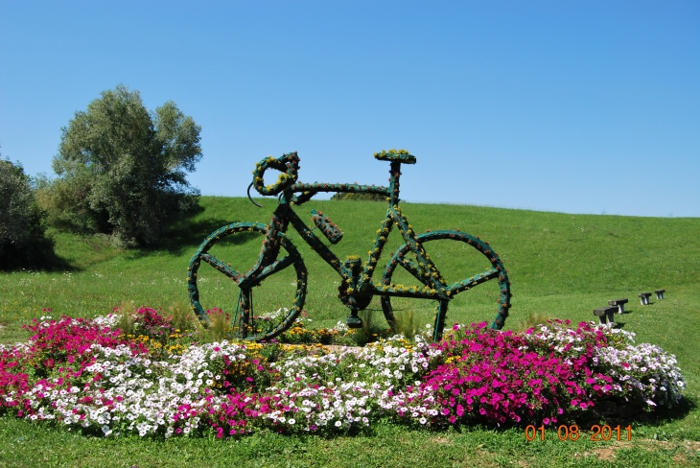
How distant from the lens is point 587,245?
3328 cm

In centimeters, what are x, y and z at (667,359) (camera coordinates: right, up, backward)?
(427, -168, -780)

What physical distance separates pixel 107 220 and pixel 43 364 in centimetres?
3415

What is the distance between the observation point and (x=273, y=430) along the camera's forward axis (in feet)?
21.0

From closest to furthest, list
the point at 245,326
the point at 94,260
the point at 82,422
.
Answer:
the point at 82,422
the point at 245,326
the point at 94,260

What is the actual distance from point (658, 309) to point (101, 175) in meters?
32.9

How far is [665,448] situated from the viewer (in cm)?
621

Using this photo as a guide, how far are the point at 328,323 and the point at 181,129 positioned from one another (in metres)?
29.1

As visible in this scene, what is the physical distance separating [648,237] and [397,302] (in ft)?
75.0

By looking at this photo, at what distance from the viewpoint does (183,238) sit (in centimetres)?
4059

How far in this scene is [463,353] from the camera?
768 centimetres

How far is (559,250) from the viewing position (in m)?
32.4

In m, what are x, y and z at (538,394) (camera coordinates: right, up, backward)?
(2.15, -1.84, -6.64)

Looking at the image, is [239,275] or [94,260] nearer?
[239,275]

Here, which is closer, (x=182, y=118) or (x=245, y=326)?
(x=245, y=326)

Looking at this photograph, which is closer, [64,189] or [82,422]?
[82,422]

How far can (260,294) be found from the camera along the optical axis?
19.9 m

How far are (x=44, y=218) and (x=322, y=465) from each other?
3815 centimetres

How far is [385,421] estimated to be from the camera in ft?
21.8

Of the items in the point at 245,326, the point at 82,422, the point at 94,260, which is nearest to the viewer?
the point at 82,422

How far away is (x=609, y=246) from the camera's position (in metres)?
32.8

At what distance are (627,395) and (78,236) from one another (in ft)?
127

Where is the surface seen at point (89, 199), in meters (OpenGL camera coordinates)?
(-16.98, 2.22, -37.88)
